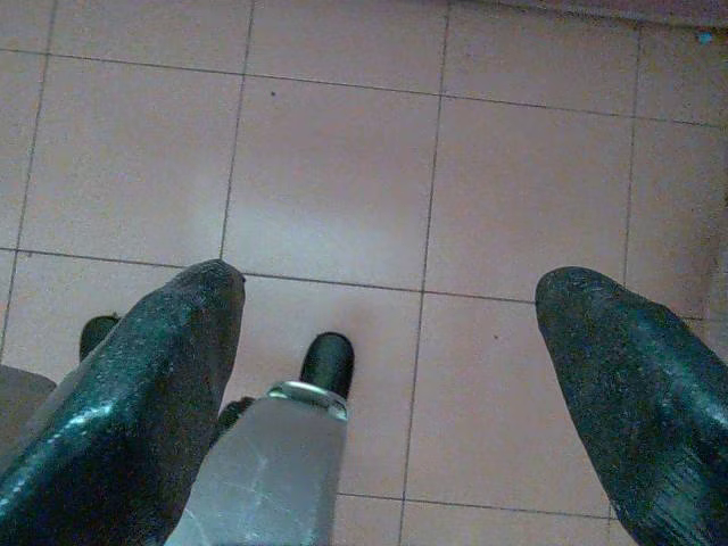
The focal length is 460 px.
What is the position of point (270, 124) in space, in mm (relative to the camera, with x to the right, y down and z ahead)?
(-139, -210, 671)

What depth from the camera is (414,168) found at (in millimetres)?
677

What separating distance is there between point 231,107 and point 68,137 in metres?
0.23

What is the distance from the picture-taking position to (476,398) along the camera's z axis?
660 millimetres

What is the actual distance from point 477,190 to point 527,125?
0.418 ft

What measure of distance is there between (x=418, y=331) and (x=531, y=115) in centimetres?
36.8

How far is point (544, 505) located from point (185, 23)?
87.8 centimetres

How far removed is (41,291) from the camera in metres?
0.64

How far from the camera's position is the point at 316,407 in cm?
30.1

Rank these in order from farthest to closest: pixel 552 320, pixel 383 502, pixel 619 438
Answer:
pixel 383 502 → pixel 552 320 → pixel 619 438

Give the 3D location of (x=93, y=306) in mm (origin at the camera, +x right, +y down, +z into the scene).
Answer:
(-379, 53, 639)

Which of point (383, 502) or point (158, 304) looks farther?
point (383, 502)

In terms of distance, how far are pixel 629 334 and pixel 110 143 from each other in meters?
0.74

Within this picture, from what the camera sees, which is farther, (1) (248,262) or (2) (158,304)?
(1) (248,262)

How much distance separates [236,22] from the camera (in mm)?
682

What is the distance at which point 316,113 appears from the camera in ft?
2.22

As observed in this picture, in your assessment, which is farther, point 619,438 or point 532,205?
point 532,205

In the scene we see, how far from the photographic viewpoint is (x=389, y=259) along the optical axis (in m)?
0.67

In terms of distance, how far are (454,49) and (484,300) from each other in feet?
1.25

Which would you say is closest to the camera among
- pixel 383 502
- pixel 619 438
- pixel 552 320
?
pixel 619 438

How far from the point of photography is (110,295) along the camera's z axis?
641 millimetres

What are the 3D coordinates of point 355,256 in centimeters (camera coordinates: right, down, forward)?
(-1.4, -1.7, 66.5)

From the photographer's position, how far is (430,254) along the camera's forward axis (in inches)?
26.39
